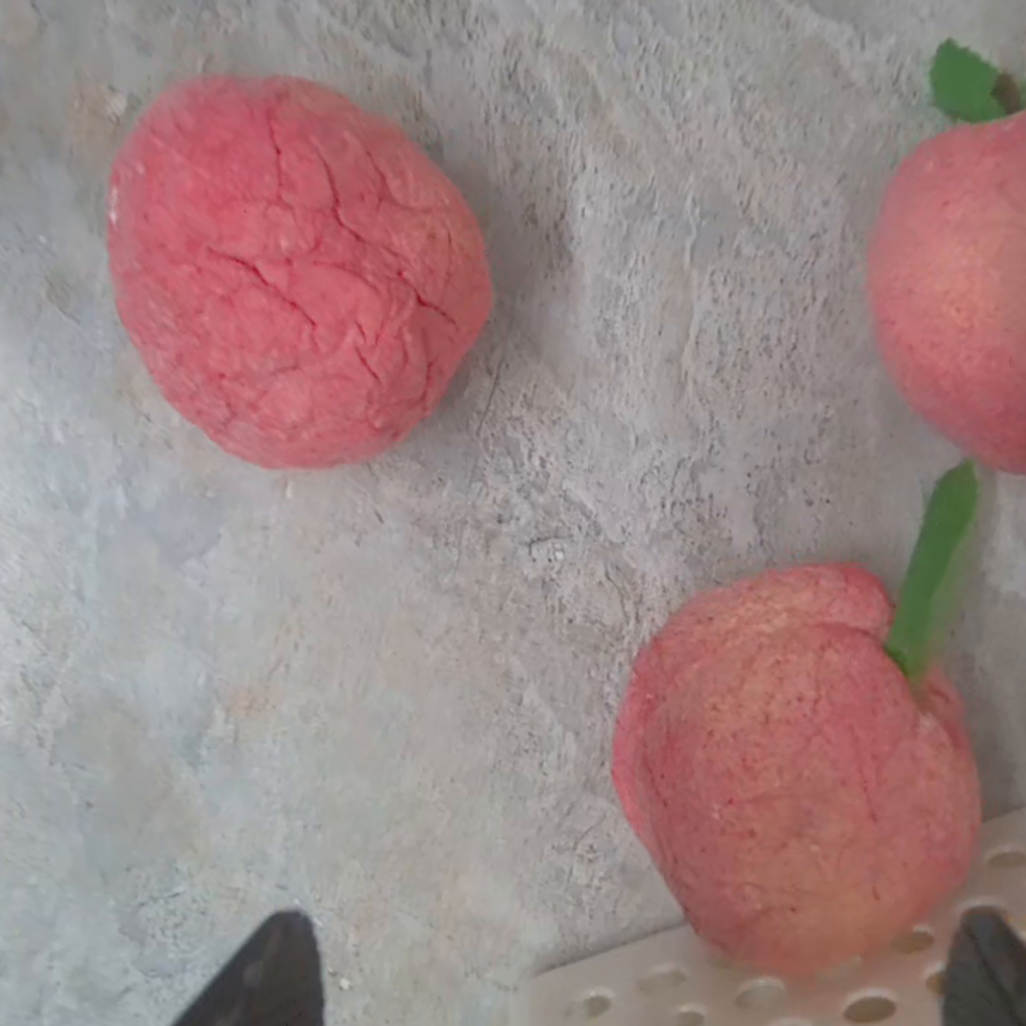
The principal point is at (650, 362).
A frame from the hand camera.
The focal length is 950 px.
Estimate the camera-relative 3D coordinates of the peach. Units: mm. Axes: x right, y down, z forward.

(27, 56, 153)

